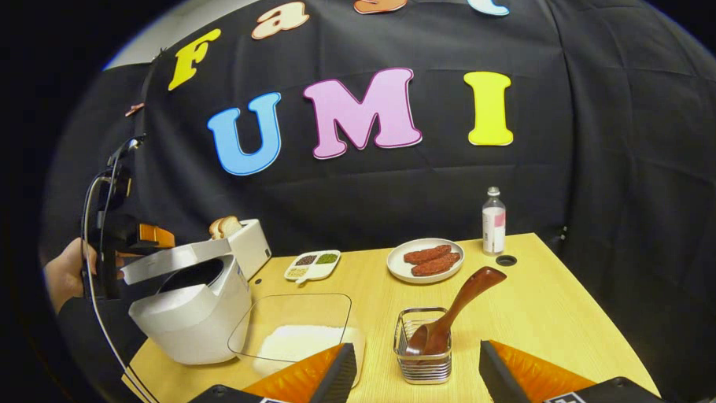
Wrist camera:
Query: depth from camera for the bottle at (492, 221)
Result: approx. 55.5 centimeters
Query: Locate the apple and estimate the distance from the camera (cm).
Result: not in view
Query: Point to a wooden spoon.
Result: (456, 308)
